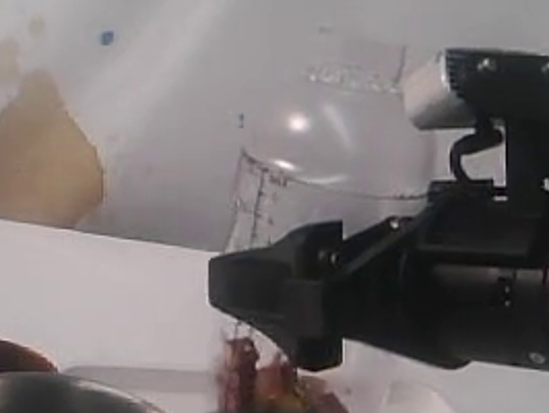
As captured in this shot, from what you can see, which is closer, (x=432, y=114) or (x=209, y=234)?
(x=432, y=114)

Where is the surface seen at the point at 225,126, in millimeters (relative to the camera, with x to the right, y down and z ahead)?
(-38, -62, 793)

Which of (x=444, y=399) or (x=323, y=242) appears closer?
(x=323, y=242)

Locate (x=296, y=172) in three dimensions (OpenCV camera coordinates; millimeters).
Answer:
(9, -14, 410)

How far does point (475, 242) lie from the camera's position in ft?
1.16

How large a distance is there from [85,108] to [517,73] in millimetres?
490

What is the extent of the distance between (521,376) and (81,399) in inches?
17.29

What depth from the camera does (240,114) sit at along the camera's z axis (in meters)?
0.79

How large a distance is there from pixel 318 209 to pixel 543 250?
0.10 metres

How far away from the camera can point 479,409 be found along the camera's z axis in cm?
63.7

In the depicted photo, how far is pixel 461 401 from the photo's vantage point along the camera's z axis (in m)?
0.64

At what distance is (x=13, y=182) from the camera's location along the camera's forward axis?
31.38 inches

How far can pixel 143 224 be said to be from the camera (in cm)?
82.2

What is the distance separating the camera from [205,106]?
2.573 ft

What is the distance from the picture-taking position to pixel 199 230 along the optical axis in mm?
829

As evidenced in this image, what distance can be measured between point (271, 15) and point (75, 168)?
0.20 m

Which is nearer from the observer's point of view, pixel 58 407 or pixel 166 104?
pixel 58 407

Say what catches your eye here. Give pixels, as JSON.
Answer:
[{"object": "clear dome lid", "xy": [337, 118]}]
